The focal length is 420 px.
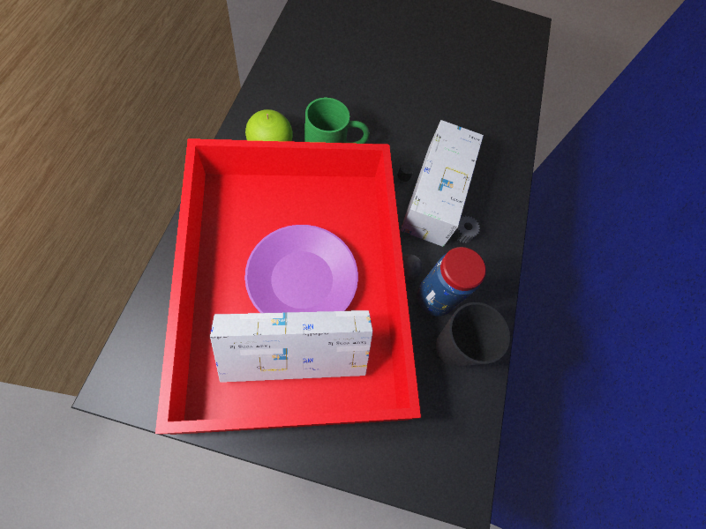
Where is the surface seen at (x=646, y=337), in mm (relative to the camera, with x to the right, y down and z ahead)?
(471, 117, 671)

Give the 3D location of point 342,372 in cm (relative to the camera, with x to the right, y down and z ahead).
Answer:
(-1.3, 14.3, 55.4)

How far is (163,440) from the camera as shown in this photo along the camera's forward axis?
127.2cm

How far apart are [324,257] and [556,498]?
0.623 m

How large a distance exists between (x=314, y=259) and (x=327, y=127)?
0.241m

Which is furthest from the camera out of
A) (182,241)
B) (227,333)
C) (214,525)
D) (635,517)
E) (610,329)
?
(214,525)

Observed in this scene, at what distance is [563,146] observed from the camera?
1.214 m

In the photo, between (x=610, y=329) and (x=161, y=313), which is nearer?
(x=161, y=313)

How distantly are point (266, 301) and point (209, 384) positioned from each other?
0.131m

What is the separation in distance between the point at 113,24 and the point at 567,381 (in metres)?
1.095

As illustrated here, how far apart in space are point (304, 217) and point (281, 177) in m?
0.083

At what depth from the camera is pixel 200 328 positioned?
578 mm

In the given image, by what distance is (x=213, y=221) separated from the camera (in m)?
0.642

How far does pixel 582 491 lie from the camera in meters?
0.707

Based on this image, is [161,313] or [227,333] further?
[161,313]

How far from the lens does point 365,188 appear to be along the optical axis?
2.293 feet

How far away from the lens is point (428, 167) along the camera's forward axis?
25.43 inches

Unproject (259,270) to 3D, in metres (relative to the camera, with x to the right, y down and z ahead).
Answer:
(-0.136, 0.008, 0.606)

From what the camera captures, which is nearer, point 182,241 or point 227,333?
point 227,333

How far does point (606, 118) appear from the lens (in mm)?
1013

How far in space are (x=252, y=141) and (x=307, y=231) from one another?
156mm

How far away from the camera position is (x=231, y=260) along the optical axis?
622 millimetres

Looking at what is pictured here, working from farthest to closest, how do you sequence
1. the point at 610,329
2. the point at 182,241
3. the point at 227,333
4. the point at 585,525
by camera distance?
the point at 610,329 → the point at 585,525 → the point at 182,241 → the point at 227,333
